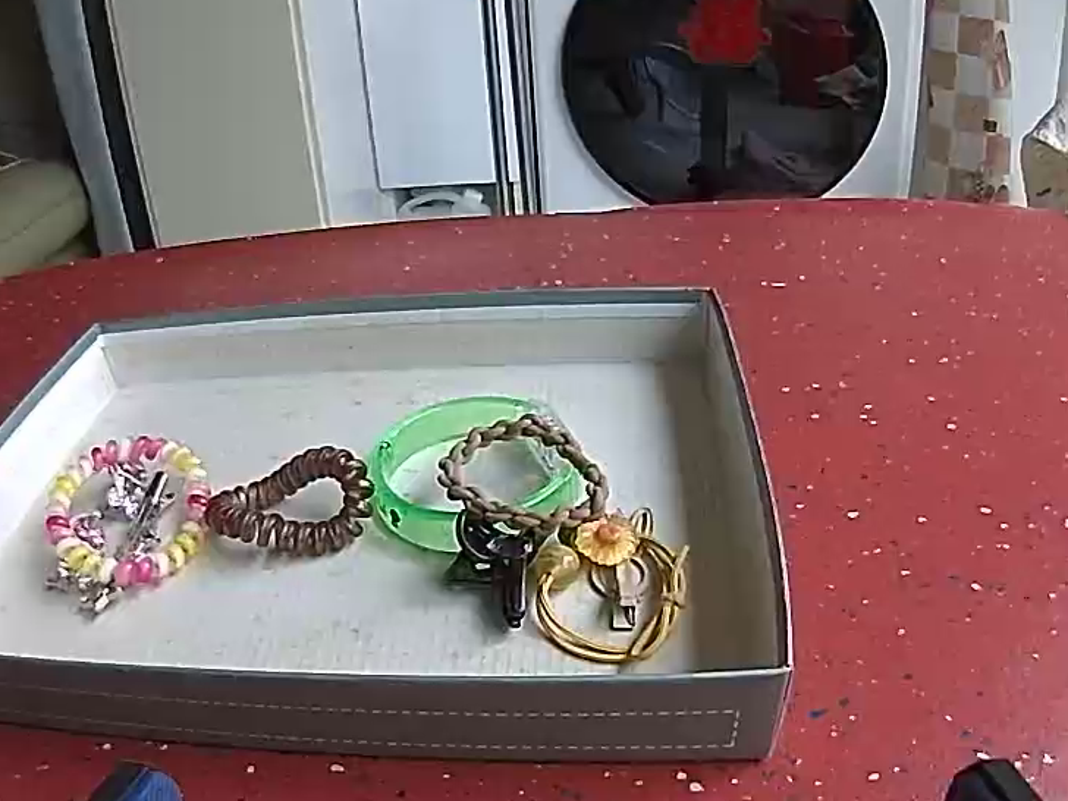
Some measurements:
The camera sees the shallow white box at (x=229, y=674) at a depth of 21.2 centimetres.
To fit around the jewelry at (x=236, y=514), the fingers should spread 4.9 centimetres.
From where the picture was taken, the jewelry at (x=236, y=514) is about 28.6 centimetres away.
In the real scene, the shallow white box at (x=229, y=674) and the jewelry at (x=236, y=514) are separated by 8.8 centimetres, point to point.
